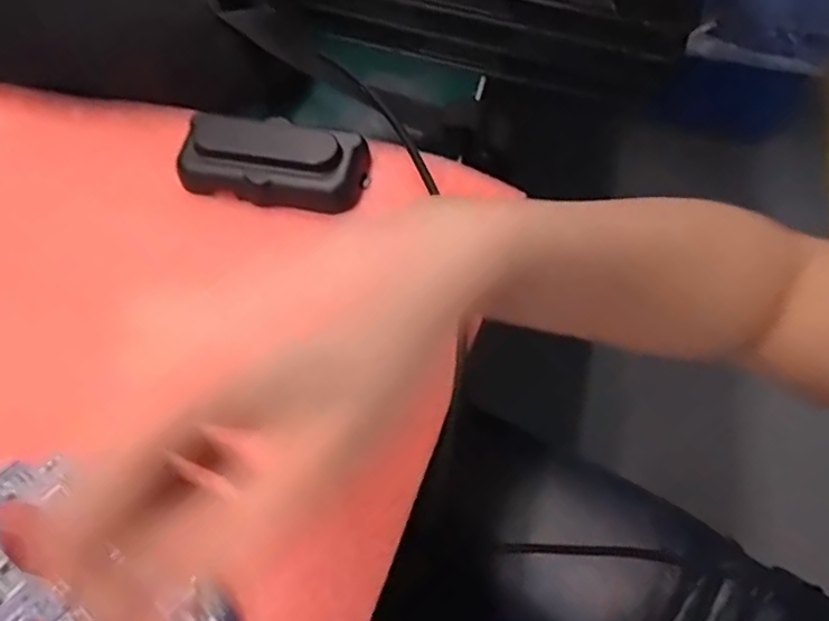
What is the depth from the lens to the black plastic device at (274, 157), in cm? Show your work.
Opposite edges: (182, 144), (367, 181)
Physical size parallel to the image plane ≈ 10.9 cm
Size in the image = √((367 − 182)² + (181 − 144)²) = 189 px
Focal length ≈ 640 px
Distance = focal length × physical size ÷ size in the image = 640 × 10.9 ÷ 189 = 36.9 cm
